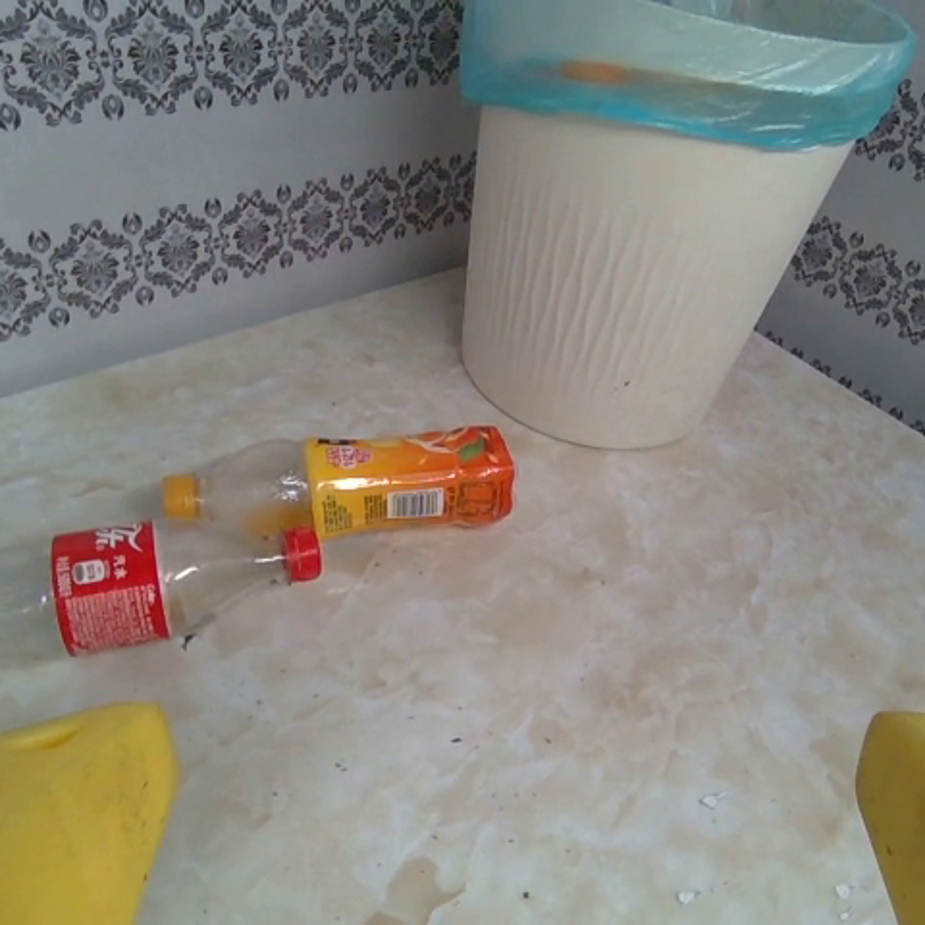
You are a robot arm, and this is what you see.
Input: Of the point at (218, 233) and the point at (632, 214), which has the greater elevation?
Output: point at (632, 214)
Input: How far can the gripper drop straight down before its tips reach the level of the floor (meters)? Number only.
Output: 0.280
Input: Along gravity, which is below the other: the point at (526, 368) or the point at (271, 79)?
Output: point at (526, 368)
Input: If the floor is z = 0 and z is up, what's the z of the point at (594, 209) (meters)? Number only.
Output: 0.185
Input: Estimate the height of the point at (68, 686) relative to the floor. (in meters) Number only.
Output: 0.000
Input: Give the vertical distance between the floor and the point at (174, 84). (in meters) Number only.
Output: 0.185
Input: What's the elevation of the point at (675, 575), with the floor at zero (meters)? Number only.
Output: 0.000
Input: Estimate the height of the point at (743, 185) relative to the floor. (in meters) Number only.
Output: 0.220
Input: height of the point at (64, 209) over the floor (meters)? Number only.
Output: 0.115
